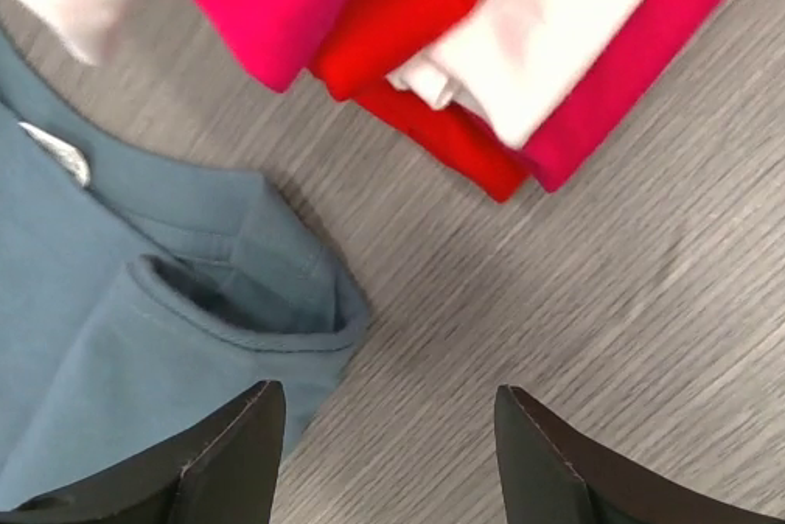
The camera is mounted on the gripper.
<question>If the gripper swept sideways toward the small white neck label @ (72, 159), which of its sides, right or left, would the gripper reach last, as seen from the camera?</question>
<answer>left</answer>
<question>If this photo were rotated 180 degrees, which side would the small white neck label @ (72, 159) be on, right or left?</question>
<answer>right</answer>
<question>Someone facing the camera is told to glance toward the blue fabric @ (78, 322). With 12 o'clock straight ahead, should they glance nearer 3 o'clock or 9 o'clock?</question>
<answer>3 o'clock</answer>
